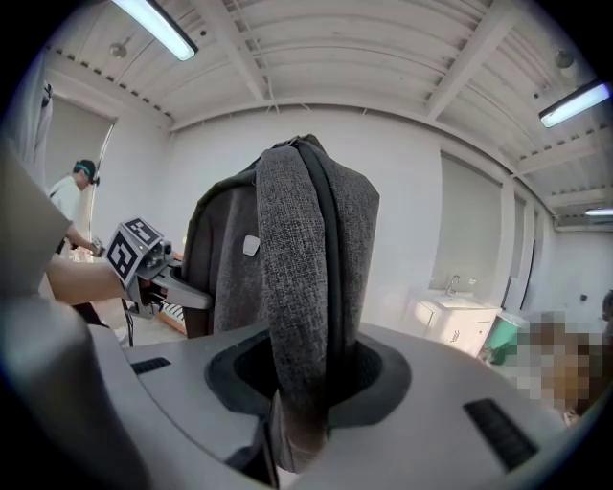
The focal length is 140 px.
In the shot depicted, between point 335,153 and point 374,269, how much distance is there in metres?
1.199

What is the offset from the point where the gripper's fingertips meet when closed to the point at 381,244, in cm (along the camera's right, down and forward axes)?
(68.3, -6.4, 116.2)

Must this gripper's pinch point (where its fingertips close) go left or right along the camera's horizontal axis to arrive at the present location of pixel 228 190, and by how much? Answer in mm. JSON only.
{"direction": "left", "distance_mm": 91}

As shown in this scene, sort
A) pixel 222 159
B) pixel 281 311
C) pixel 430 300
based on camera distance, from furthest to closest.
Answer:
pixel 222 159 → pixel 430 300 → pixel 281 311

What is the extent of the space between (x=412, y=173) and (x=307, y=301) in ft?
5.539

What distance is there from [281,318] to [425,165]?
6.053 feet

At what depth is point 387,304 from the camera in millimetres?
1288

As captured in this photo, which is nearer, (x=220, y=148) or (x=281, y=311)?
(x=281, y=311)

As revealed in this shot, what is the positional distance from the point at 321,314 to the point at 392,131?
188.7cm

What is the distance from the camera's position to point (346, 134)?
1262 mm

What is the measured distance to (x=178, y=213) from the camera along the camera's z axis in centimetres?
166.0

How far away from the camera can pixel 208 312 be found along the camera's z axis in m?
0.188

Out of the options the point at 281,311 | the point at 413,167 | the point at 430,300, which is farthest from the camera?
the point at 413,167

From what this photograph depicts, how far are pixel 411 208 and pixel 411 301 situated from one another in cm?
91.7

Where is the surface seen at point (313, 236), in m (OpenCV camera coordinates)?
(0.002, -0.004, 0.071)

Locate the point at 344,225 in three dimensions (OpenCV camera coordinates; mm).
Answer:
(19, -11, 78)

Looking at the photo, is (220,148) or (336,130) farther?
(220,148)

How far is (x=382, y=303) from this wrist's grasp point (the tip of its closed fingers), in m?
1.495

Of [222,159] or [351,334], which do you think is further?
[222,159]

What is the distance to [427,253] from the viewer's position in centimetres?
119.7

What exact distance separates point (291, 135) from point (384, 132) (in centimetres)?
100.0

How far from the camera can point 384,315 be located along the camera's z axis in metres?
1.297

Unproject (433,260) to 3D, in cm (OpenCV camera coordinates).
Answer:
(124.8, 15.2, 119.0)

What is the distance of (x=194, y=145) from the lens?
1576 mm

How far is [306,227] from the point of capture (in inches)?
2.82

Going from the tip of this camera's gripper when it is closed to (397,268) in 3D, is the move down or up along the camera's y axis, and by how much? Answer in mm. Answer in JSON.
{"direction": "down", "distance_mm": 165}

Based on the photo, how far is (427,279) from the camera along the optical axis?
1207mm
